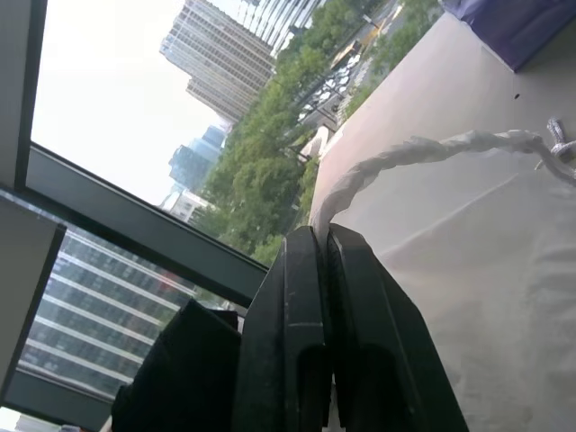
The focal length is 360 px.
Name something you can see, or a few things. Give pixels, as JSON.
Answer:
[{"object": "white cord", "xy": [424, 149]}]

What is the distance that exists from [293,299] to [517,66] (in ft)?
1.086

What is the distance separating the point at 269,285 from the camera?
0.073 metres

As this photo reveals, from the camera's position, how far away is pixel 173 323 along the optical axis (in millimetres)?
68

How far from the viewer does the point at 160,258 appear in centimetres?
105.7

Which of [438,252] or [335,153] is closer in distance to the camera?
[438,252]

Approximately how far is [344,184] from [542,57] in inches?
11.42

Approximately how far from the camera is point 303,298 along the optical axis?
0.216 feet

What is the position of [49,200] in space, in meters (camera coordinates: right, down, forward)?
(-0.674, -0.053, 0.999)

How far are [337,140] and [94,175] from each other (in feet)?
2.596

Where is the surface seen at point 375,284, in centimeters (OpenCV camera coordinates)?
(1.7, 1.3, 6.8)

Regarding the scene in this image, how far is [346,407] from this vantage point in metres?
0.066

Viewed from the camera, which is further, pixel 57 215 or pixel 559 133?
pixel 57 215

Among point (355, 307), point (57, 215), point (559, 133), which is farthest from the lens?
point (57, 215)

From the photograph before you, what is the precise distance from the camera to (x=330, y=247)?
0.084m

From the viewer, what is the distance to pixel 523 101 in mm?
281

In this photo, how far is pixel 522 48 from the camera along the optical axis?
0.912ft
